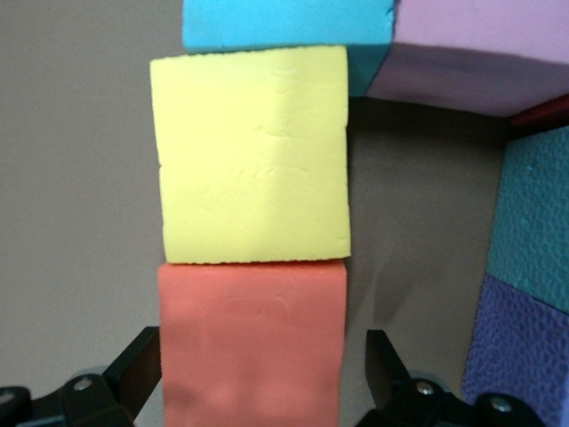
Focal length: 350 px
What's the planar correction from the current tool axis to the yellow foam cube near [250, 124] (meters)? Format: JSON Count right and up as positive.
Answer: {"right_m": 0.00, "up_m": 0.09}
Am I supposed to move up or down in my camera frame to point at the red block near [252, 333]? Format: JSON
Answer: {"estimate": "up"}
